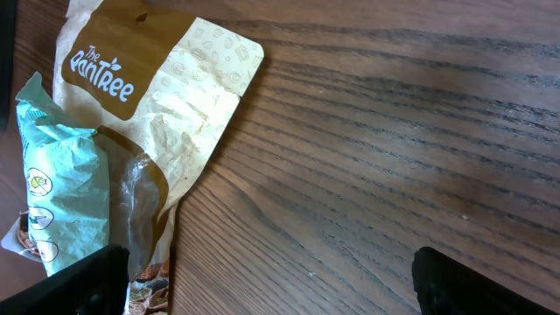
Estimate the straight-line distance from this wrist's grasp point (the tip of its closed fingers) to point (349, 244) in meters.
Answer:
0.056

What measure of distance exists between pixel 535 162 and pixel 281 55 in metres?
0.114

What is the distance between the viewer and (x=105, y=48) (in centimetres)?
15.6

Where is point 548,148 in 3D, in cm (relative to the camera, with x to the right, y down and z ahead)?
(9.5, -0.3, 9.8)

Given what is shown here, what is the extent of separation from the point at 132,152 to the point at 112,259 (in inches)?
2.88

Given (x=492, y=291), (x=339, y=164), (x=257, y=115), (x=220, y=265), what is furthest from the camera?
(x=220, y=265)

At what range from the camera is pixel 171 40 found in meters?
0.146

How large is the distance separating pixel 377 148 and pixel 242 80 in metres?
0.072

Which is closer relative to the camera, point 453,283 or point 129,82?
point 453,283

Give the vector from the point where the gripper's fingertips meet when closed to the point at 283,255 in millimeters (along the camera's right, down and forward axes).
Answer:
(3, 20, 62)

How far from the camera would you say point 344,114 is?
0.435ft

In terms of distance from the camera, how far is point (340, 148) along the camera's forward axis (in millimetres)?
135

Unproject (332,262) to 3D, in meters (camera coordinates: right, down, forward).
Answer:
(0.027, 0.054, 0.143)

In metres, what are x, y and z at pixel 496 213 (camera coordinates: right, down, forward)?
(0.084, 0.022, 0.107)

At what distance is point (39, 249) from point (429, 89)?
0.191m

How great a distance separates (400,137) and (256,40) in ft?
0.291

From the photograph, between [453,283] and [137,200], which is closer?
[453,283]

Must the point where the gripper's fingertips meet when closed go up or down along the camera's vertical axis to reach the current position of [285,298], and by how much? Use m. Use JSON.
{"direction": "down", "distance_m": 0.045}

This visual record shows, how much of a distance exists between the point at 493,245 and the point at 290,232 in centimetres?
8.9

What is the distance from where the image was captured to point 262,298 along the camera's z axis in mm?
166

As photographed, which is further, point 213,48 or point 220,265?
point 220,265

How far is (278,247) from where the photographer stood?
0.516 feet

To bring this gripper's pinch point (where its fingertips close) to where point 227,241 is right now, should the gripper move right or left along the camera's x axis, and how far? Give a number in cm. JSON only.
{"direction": "left", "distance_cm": 3.0}

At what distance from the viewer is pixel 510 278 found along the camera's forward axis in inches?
4.21

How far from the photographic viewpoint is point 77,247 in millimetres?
142

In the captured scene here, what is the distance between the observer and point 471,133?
10.9 cm

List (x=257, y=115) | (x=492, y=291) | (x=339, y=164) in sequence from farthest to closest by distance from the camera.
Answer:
(x=257, y=115) → (x=339, y=164) → (x=492, y=291)
